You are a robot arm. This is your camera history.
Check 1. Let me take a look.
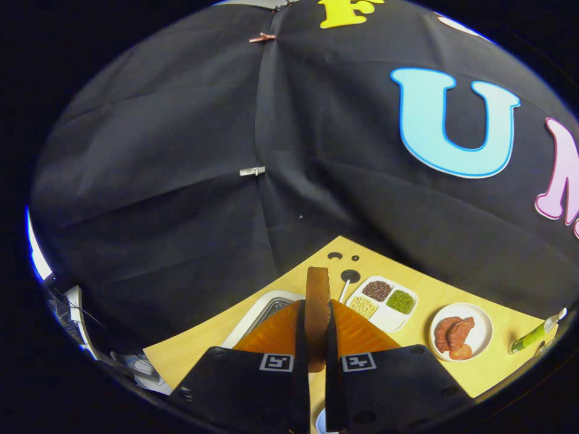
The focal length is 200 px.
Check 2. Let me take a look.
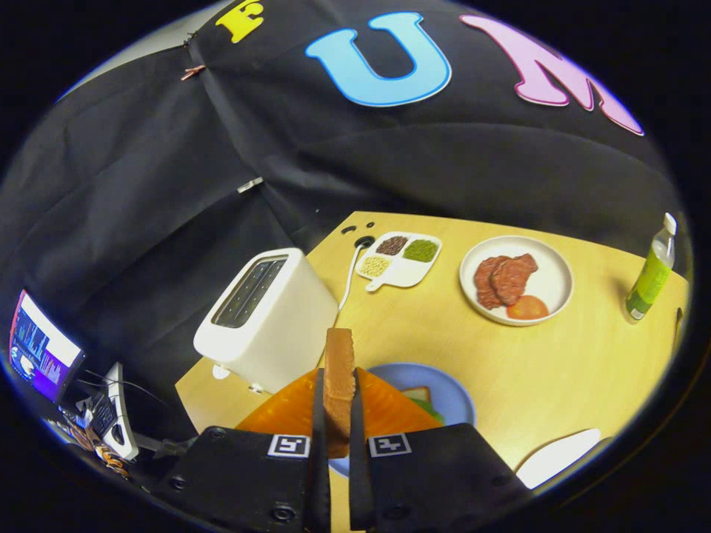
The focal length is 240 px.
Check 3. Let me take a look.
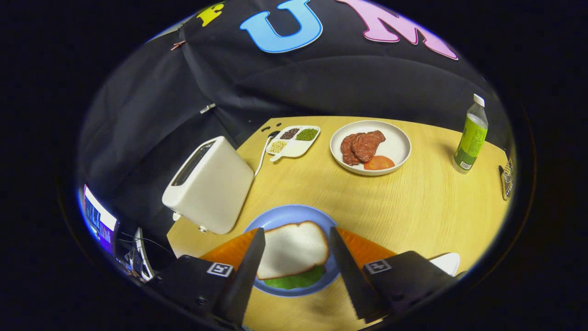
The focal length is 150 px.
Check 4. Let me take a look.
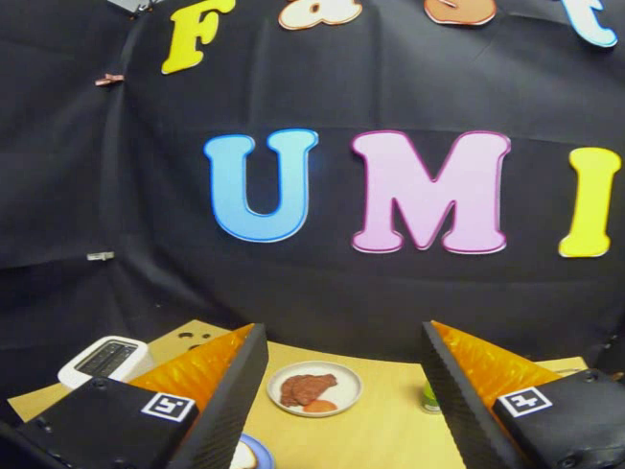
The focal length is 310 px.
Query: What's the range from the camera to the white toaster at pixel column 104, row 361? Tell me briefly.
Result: It's roughly 0.453 m from the lens.
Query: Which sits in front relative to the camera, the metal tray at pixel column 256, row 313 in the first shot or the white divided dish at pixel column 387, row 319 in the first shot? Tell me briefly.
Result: That would be the metal tray.
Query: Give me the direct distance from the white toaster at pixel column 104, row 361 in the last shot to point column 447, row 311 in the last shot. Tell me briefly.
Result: It's about 0.743 m.
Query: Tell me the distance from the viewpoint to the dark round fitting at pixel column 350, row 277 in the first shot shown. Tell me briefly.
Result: That's 0.490 m.
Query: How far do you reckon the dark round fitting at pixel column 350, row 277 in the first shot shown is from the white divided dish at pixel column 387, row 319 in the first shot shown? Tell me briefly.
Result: 0.173 m
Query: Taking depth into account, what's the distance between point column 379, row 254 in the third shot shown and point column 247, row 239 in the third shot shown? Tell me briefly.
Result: Just about 0.110 m.
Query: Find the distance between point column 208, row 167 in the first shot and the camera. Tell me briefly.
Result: 0.656 m, roughly.
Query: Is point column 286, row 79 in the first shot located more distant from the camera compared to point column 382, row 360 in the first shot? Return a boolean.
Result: true
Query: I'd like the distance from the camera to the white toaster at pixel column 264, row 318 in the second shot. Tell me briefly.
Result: About 0.272 m from the camera.
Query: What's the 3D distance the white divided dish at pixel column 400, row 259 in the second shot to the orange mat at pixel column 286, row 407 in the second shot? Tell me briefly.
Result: Close to 0.423 m.
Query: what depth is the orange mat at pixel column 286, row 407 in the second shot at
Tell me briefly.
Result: Close to 0.086 m.
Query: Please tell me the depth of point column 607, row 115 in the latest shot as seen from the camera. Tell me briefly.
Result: Roughly 0.433 m from the viewpoint.
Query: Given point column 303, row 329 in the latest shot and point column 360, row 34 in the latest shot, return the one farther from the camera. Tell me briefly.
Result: Point column 303, row 329 in the latest shot sits farther back.
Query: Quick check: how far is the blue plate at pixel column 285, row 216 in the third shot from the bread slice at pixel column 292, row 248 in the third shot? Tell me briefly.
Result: Around 0.079 m, point to point.
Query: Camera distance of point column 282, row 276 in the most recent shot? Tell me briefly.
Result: Roughly 0.813 m.
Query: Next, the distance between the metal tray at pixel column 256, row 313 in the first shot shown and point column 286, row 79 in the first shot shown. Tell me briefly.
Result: approx 0.828 m
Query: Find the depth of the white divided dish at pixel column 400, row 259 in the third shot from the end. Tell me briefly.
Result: 0.482 m from the camera.
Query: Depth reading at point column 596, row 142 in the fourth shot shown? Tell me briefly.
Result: 0.461 m.
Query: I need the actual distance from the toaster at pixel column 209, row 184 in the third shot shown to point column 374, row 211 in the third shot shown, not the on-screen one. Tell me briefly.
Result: That's roughly 0.321 m.
